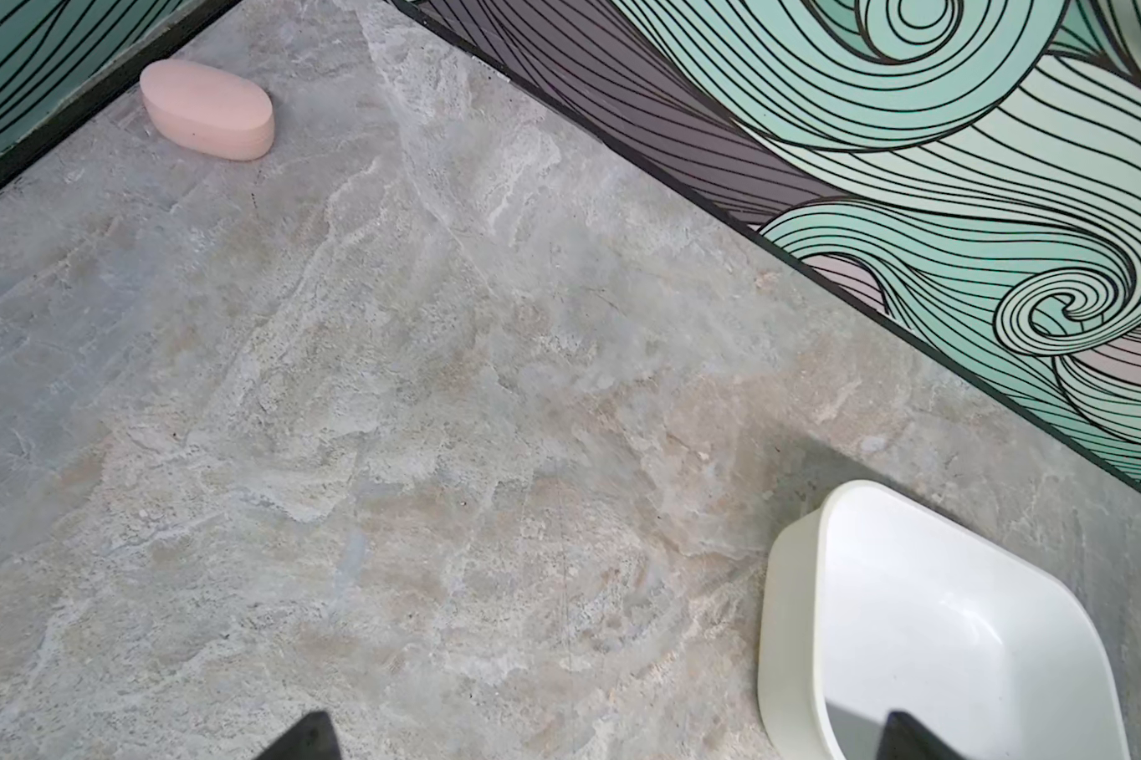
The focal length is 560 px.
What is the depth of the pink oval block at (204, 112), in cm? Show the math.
True size ≈ 4.4 cm
Edges: (193, 149), (219, 70)
Apparent size = √((219 - 193)² + (149 - 70)²) = 83 px
Distance = focal length · true size / apparent size = 560 · 4.4 / 83 = 29.7 cm
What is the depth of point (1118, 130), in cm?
41.2
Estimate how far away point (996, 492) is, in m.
0.506
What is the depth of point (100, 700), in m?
0.217
